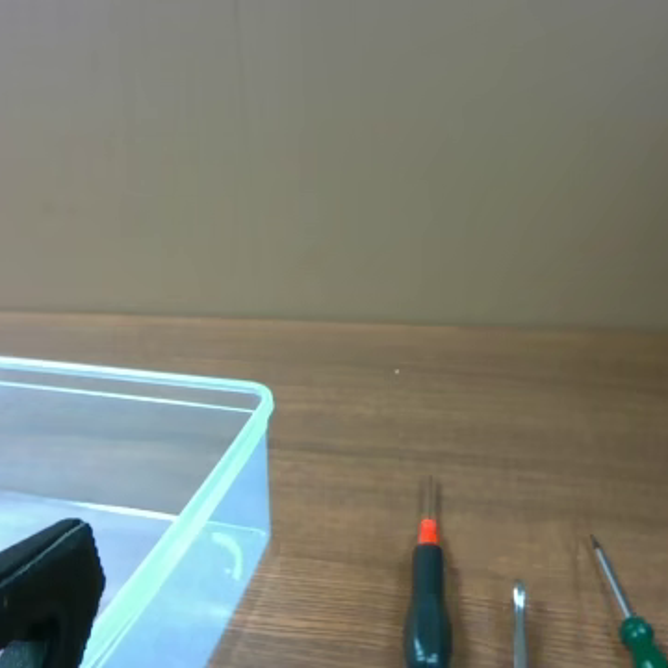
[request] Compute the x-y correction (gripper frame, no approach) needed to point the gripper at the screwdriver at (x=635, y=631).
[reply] right: 11.5 centimetres, then down: 17.8 centimetres
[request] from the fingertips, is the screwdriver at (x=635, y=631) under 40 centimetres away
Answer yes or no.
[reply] yes
